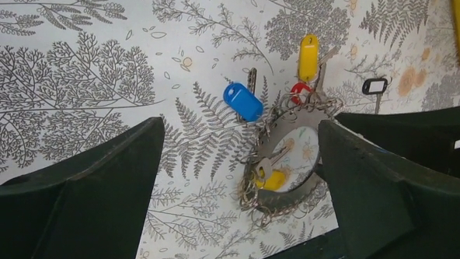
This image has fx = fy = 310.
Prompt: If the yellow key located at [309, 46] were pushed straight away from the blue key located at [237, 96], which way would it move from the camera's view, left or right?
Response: right

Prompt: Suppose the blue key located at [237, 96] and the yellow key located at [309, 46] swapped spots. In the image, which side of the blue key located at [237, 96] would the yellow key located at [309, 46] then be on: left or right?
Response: left

